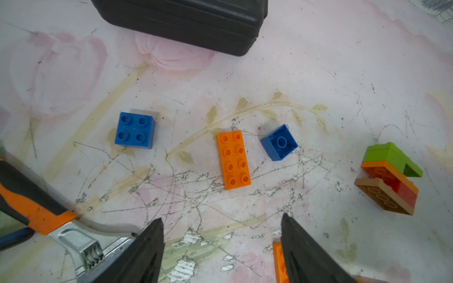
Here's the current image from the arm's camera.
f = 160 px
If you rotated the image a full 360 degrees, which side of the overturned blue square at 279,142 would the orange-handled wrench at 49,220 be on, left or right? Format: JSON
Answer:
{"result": "left"}
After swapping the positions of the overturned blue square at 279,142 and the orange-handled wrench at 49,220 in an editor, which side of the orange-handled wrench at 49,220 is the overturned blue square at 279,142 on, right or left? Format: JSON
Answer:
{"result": "left"}
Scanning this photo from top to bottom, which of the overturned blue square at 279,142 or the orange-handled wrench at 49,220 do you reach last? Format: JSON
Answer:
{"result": "the orange-handled wrench"}
